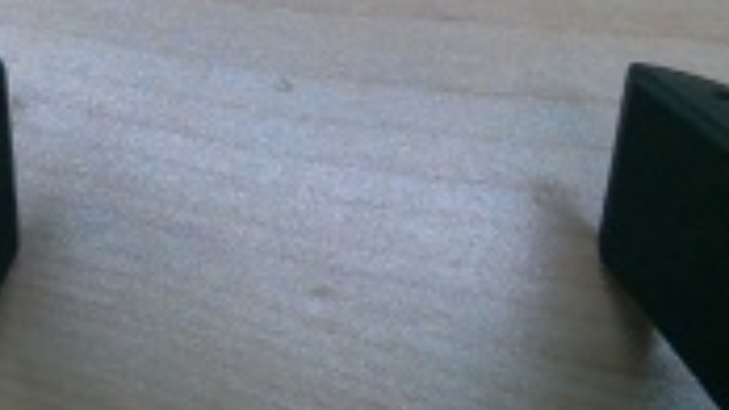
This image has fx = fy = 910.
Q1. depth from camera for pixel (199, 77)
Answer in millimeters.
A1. 113 mm

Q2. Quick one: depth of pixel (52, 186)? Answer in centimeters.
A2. 10.5 cm

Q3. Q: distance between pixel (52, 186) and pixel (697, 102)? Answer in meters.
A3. 0.070 m

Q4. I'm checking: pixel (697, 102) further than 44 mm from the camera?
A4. Yes

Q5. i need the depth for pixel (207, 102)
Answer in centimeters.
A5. 11.2 cm

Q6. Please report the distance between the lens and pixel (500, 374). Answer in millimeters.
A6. 105 mm

